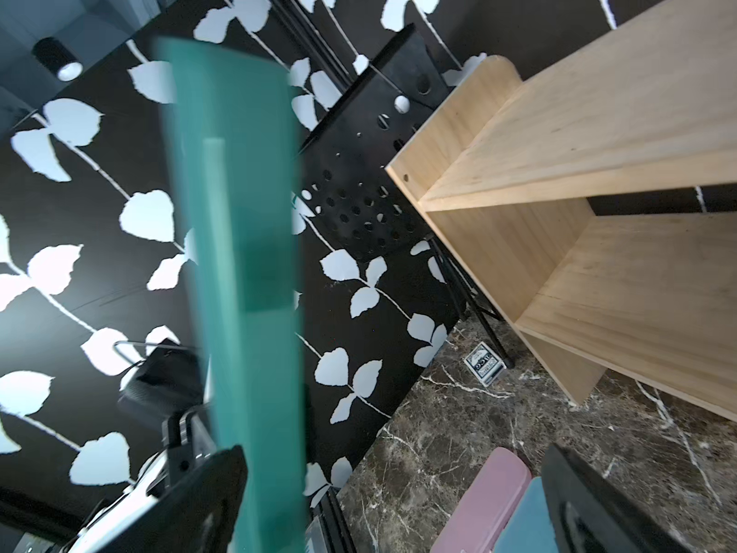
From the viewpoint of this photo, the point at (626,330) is 30 centimeters away.
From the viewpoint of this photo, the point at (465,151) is 36 centimeters away.
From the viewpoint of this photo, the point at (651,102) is 16 centimeters away.
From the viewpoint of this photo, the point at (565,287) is 40 centimeters away.
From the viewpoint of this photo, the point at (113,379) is 64 centimeters away.
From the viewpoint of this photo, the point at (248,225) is 8 centimeters away.
